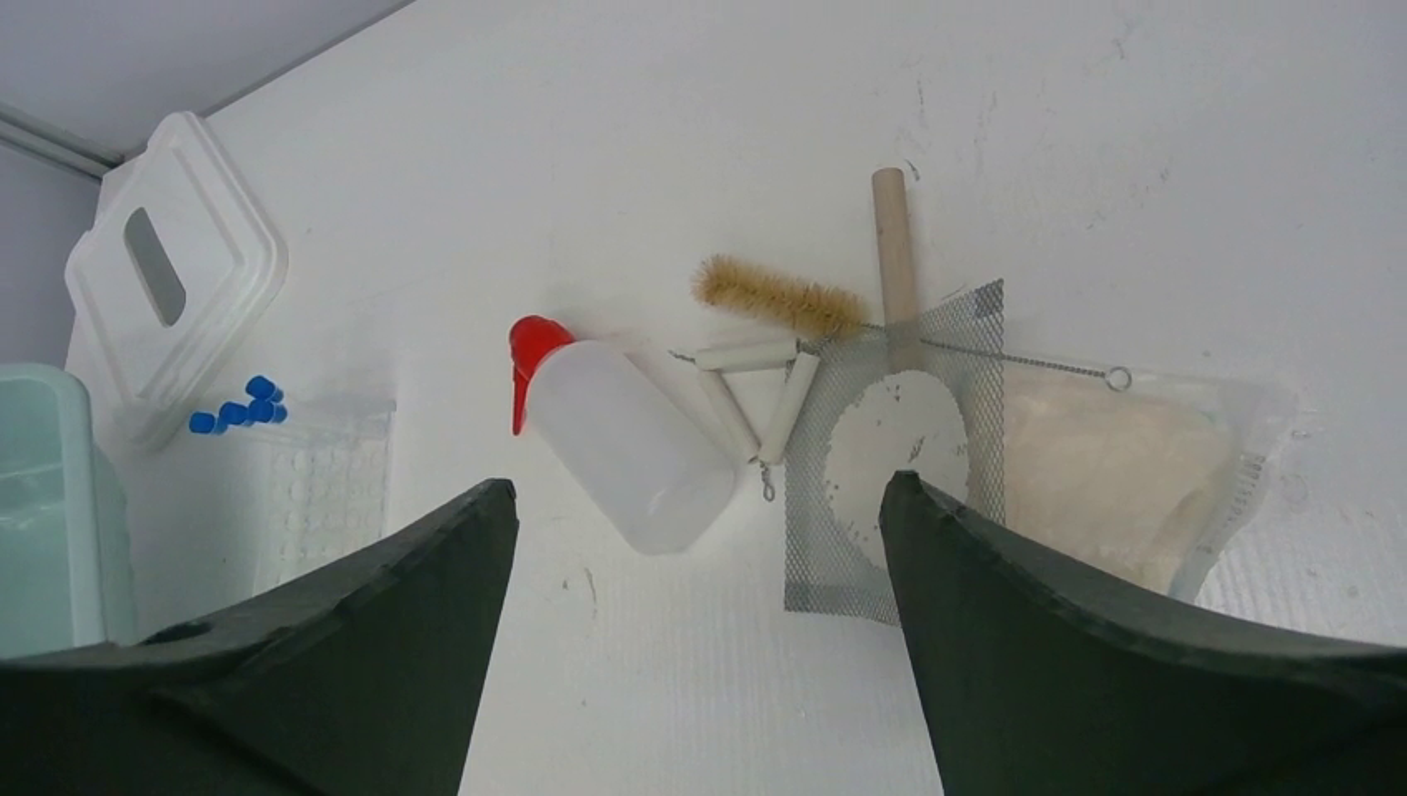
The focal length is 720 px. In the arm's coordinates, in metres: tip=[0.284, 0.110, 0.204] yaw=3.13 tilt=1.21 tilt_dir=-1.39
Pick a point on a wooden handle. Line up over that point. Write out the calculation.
Wooden handle: pixel (891, 203)
Going straight down, the gripper lands at: (898, 552)
Gap right in the image: about 0.015 m
Gap up in the image: about 0.152 m
Image right, in the arm's axes = (cos(yaw), sin(yaw)) = (cos(3.13), sin(3.13)) = (-1.000, 0.012)
Image up, in the arm's axes = (-sin(yaw), cos(yaw)) = (-0.012, -1.000)
Move = gap right * image right + gap up * image up = 0.015 * (-1.000, 0.012) + 0.152 * (-0.012, -1.000) = (-0.017, -0.152) m
Target = tip + move = (0.284, 0.110) + (-0.017, -0.152) = (0.267, -0.042) m
Distance to move = sqrt((-0.017)^2 + (-0.152)^2) = 0.153 m
Lined up before moving (within 0.02 m)? 0.153 >= 0.02, so no
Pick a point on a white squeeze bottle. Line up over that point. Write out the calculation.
White squeeze bottle: pixel (652, 471)
Going straight down, the gripper lands at: (898, 552)
Gap right in the image: about -0.092 m
Gap up in the image: about 0.034 m
Image right, in the arm's axes = (cos(yaw), sin(yaw)) = (cos(3.13), sin(3.13)) = (-1.000, 0.012)
Image up, in the arm's axes = (-sin(yaw), cos(yaw)) = (-0.012, -1.000)
Move = gap right * image right + gap up * image up = -0.092 * (-1.000, 0.012) + 0.034 * (-0.012, -1.000) = (0.092, -0.035) m
Target = tip + move = (0.284, 0.110) + (0.092, -0.035) = (0.376, 0.075) m
Distance to move = sqrt(0.092^2 + (-0.035)^2) = 0.098 m
Lined up before moving (within 0.02 m)? 0.098 >= 0.02, so no
